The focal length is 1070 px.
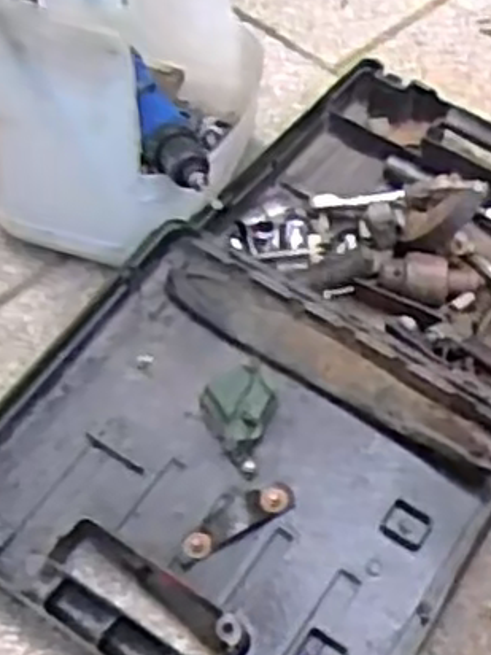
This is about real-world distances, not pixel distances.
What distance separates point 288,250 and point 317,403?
15.5 cm

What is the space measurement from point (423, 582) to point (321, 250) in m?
0.278

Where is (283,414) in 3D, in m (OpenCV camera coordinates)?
(0.027, 0.061, 0.761)

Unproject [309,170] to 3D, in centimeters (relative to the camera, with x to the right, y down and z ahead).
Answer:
(6.0, -14.7, 99.3)

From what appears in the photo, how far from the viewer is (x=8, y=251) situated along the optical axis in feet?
2.891

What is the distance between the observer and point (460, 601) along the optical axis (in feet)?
2.359

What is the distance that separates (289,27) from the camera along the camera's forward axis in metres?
1.077

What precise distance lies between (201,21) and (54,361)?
320mm

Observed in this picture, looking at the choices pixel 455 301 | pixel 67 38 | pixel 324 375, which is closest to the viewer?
pixel 67 38

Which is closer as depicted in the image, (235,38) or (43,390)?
(43,390)

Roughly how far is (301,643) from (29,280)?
368 mm

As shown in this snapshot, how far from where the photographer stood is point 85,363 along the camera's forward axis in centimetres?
78.6

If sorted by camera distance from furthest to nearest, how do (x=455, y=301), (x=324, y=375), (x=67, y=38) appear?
(x=455, y=301)
(x=324, y=375)
(x=67, y=38)

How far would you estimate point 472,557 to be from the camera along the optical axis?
2.381 ft

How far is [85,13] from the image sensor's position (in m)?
0.667

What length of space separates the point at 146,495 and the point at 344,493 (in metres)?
0.134

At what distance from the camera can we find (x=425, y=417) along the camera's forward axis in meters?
0.738

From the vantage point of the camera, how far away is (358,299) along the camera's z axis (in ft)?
2.810

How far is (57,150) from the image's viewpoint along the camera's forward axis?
2.548ft

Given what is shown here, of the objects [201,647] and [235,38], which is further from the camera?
[235,38]

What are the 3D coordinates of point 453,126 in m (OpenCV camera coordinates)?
(0.189, -0.183, 0.950)

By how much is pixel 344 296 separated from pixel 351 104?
22.1 cm

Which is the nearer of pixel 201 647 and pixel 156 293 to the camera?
pixel 201 647
